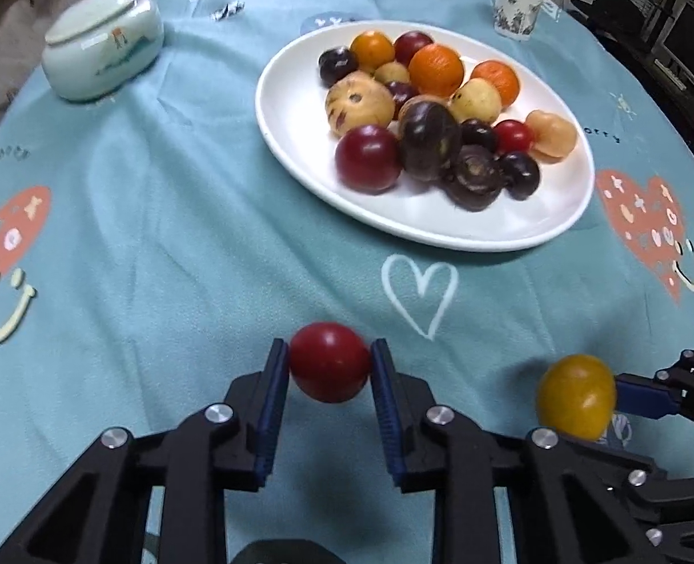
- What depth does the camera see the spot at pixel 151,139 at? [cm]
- About 21.3cm
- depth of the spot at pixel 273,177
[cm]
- About 20.8cm
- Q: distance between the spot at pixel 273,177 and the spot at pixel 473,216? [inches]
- About 5.0in
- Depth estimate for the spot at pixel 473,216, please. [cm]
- About 20.3cm
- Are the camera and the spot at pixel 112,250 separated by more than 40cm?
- No
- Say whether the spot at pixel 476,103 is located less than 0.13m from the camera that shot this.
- No
